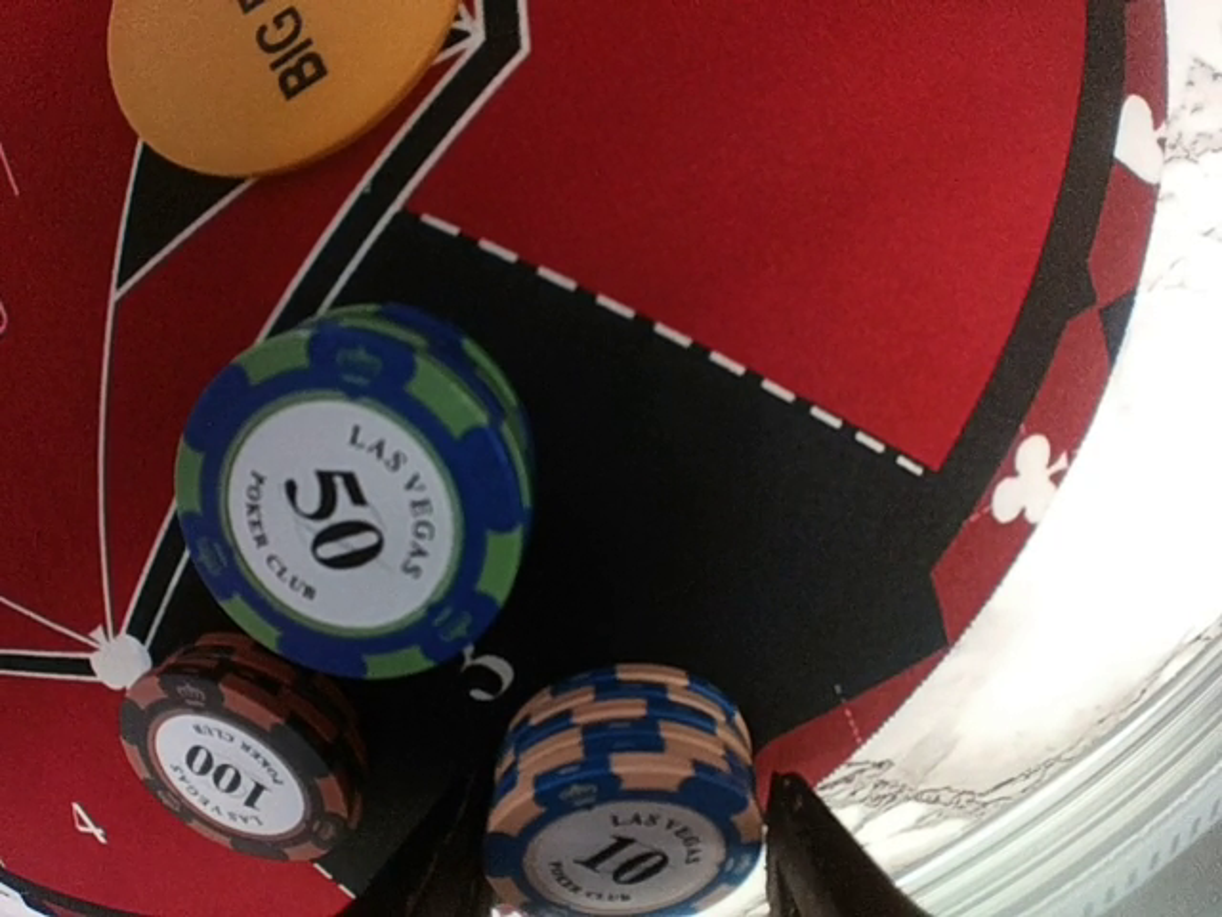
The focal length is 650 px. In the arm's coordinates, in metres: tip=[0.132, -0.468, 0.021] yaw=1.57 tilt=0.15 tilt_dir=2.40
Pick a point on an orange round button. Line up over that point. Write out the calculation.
Orange round button: at (235, 86)
Going straight down, the gripper lands at: (629, 807)
Gap right in the image ≈ -0.045 m
Gap up in the image ≈ 0.105 m
Image right, in the arm's axes = (cos(yaw), sin(yaw)) = (cos(1.57), sin(1.57)) = (0.001, 1.000)
Image up, in the arm's axes = (-sin(yaw), cos(yaw)) = (-1.000, 0.001)
Move = gap right · image right + gap up · image up = -0.045 · (0.001, 1.000) + 0.105 · (-1.000, 0.001) = (-0.105, -0.045) m
Goal = tip + move = (0.132, -0.468) + (-0.105, -0.045) = (0.027, -0.513) m
Length of the move = √((-0.105)² + (-0.045)²) = 0.114 m
Lined up before moving (within 0.02 m)? 0.114 ≥ 0.02, so no
